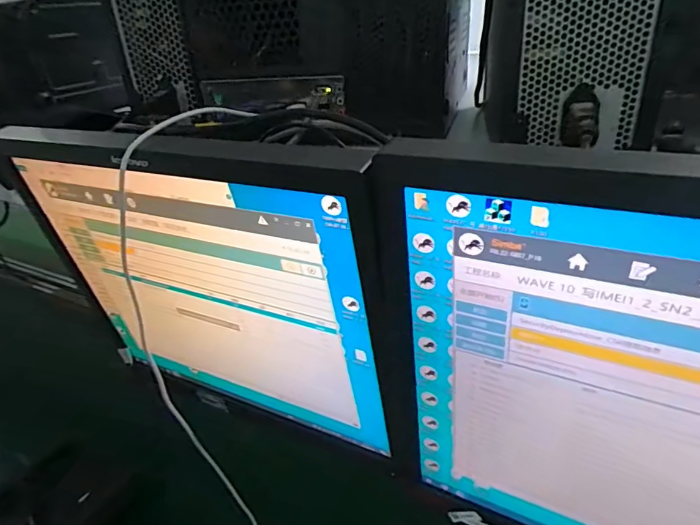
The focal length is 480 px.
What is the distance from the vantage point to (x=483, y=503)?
1.237 feet

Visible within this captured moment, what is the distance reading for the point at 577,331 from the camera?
255 millimetres

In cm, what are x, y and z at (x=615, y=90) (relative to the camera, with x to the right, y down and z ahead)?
(17.9, -11.6, 32.6)

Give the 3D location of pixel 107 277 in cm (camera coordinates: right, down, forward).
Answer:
(-25.0, 1.5, 48.8)

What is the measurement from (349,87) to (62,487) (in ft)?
3.002

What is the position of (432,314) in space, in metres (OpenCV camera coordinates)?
(0.052, 0.032, 0.300)

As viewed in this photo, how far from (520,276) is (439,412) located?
13.7cm

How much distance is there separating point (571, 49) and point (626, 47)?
33 millimetres

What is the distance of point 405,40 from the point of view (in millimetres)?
430

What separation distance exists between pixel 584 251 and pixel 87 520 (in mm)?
962

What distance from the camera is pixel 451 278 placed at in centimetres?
27.6

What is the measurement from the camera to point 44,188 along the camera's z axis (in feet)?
1.375

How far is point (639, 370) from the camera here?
9.99 inches

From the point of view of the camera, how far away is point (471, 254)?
0.857 feet

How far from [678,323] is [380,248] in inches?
5.99

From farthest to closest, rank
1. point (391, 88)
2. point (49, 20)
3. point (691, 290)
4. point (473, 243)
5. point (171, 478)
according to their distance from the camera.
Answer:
point (171, 478)
point (49, 20)
point (391, 88)
point (473, 243)
point (691, 290)

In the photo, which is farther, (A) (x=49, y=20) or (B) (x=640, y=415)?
(A) (x=49, y=20)

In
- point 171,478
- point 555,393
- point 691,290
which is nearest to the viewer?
point 691,290

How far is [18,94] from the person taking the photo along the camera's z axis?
2.179 ft

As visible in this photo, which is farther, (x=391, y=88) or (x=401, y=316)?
(x=391, y=88)

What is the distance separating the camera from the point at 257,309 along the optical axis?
388 mm

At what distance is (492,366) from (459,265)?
0.075m

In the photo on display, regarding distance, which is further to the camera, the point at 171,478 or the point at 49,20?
the point at 171,478
